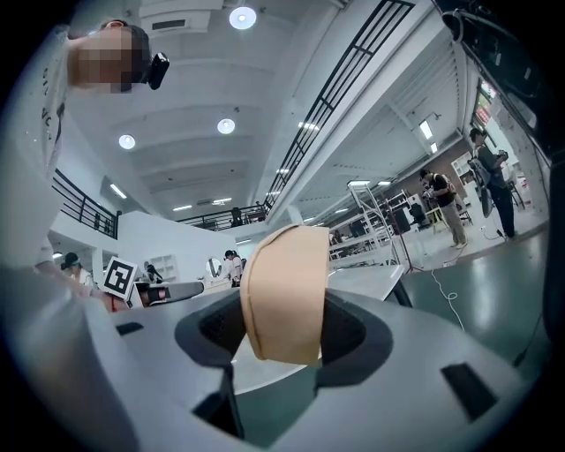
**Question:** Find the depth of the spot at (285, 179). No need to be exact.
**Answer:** roughly 4.3 meters

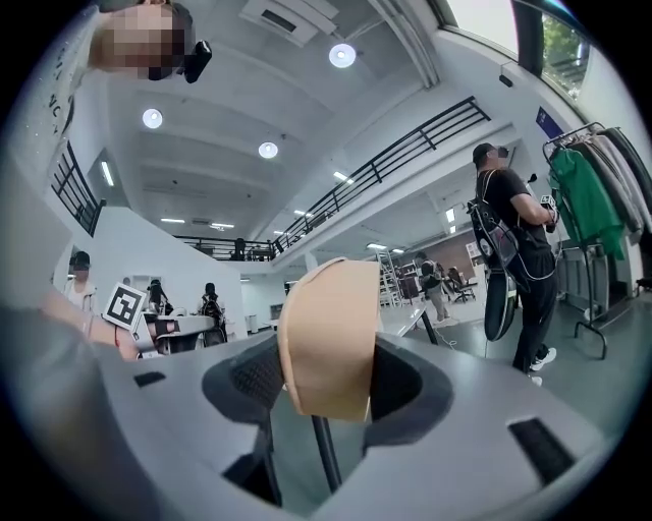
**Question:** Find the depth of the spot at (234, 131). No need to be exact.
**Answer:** roughly 3.4 meters

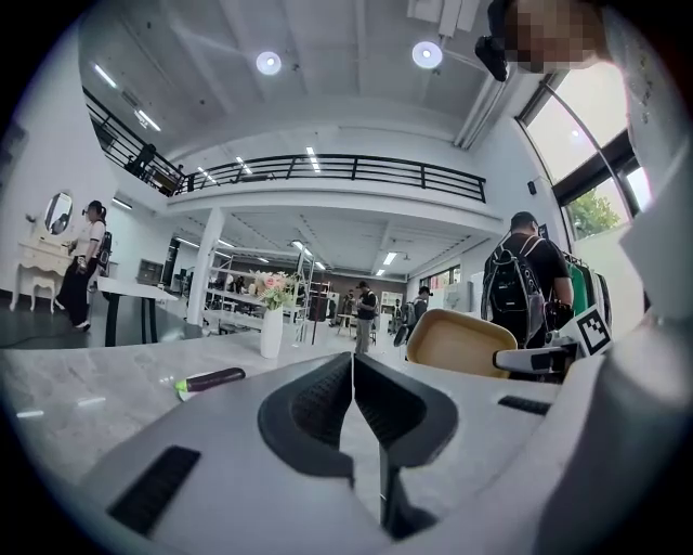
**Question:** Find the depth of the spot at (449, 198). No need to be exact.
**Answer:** roughly 2.2 meters

